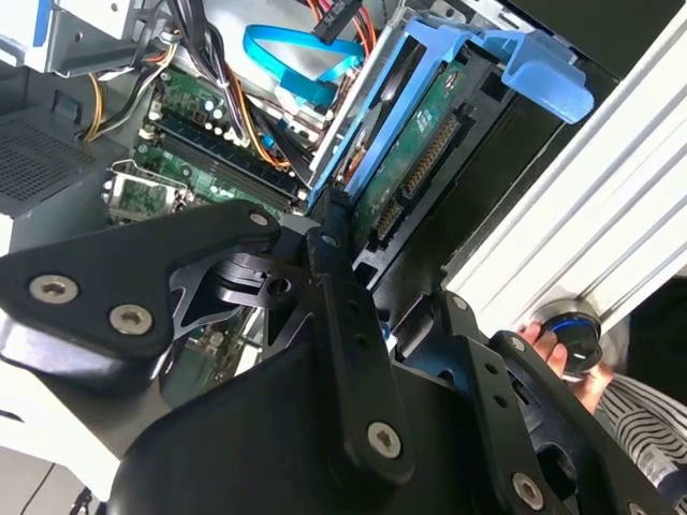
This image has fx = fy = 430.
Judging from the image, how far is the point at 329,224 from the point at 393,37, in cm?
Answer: 13.3 centimetres
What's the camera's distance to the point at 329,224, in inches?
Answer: 5.3 inches
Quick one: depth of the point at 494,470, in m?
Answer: 0.068 metres
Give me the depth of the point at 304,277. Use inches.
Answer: 4.2 inches
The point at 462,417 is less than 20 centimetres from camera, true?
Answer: yes
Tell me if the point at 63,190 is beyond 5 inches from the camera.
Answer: yes
